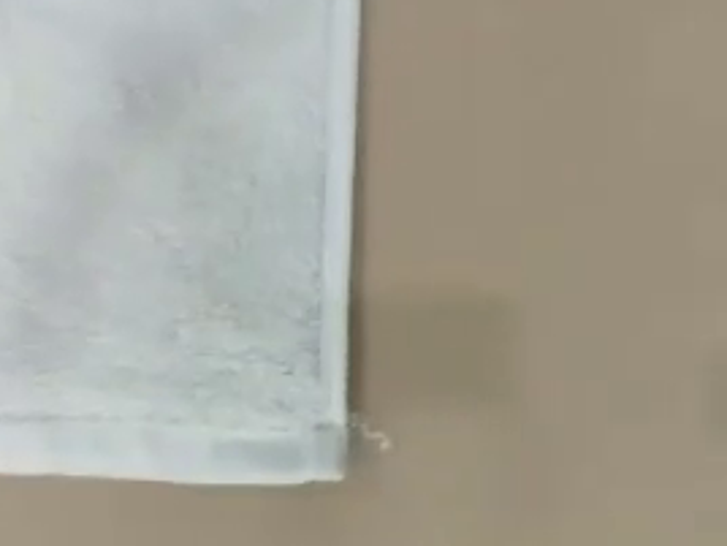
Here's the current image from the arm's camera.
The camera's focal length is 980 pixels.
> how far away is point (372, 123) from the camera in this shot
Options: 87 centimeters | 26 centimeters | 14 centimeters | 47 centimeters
26 centimeters
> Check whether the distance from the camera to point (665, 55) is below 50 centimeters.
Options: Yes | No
Yes
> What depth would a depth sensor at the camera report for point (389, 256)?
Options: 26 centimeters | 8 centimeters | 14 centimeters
26 centimeters
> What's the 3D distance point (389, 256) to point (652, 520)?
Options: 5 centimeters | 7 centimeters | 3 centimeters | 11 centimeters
11 centimeters
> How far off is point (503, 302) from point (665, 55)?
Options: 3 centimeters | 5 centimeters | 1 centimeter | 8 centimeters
8 centimeters
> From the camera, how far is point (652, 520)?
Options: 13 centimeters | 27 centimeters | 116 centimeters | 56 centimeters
27 centimeters
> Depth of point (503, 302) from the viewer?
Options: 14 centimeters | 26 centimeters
26 centimeters
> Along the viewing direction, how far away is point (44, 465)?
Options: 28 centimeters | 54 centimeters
28 centimeters
